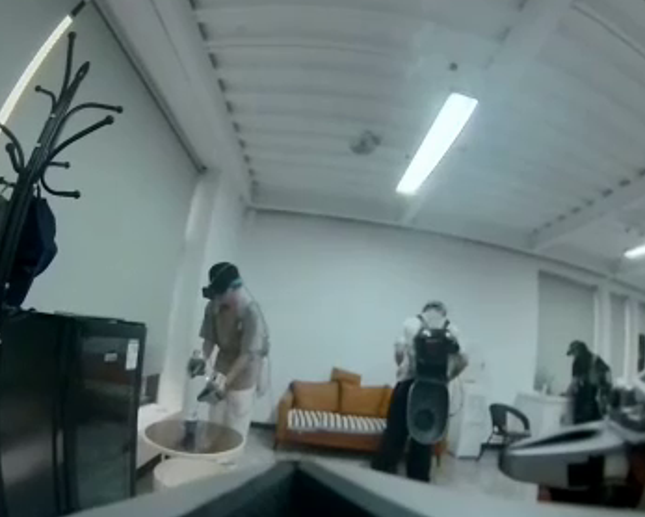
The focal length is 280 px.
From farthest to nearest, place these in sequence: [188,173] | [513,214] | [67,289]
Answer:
[513,214], [188,173], [67,289]

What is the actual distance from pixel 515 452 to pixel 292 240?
316.6 centimetres

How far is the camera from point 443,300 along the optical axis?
3178 millimetres

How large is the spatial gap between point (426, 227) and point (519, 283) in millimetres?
1468

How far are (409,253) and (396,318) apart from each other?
789mm

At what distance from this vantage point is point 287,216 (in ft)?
11.076

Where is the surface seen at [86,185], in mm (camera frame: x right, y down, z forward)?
(-1087, -406, 1069)

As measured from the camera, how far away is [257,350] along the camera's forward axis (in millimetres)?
1631

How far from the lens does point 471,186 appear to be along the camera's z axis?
2767 millimetres

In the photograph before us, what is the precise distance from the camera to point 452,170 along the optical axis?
2584 millimetres

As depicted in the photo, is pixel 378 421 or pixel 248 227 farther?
pixel 248 227

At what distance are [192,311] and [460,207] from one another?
9.852ft

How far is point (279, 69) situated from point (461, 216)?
2582 mm

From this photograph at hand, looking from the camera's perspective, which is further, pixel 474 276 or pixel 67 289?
pixel 474 276

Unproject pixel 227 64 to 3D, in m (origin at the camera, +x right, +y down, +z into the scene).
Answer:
(-0.594, -1.361, 1.736)

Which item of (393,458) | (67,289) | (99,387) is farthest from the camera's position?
(393,458)

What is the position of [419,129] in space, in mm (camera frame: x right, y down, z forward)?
(769, -1035, 2195)

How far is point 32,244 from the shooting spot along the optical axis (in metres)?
0.444

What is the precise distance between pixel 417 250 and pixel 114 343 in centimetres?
321.5

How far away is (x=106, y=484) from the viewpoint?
0.520 metres

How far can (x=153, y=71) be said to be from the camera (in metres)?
1.444

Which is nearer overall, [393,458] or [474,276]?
[393,458]

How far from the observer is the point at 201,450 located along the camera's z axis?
1.056 meters
